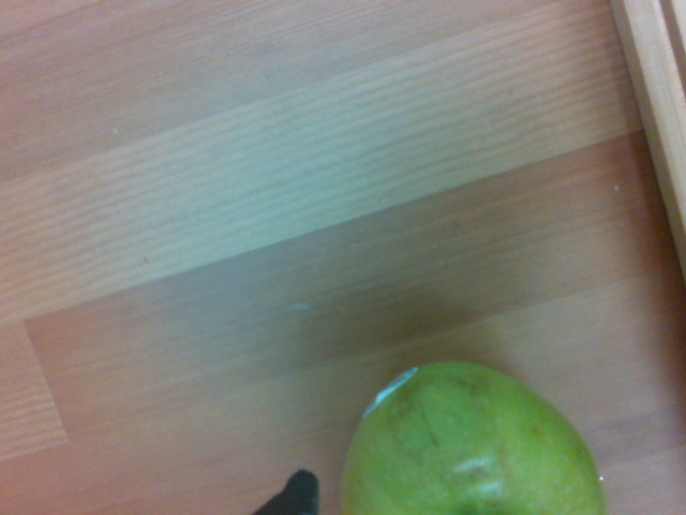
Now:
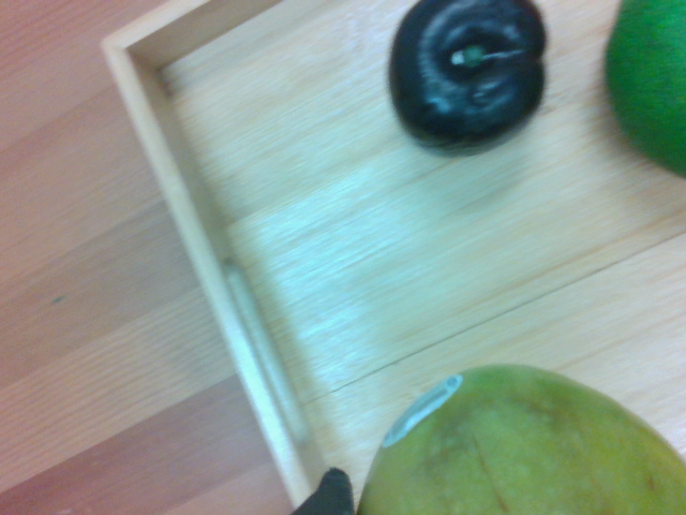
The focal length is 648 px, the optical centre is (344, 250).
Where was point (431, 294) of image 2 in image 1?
out of view
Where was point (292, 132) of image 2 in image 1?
out of view
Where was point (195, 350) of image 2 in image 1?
[587, 66]
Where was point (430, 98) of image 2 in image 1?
out of view
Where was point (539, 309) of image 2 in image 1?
out of view
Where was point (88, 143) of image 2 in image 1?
out of view
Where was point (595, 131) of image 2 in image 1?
out of view
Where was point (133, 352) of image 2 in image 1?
[488, 54]
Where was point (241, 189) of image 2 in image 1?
out of view
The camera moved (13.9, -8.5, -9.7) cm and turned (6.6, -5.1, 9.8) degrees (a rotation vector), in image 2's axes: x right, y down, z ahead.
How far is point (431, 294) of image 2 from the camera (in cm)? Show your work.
Match in image 1: out of view, so can't triangulate
Depth by eye: about 26.7 cm
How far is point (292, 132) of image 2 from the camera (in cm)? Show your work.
Match in image 1: out of view, so can't triangulate
Depth by eye: about 27.4 cm
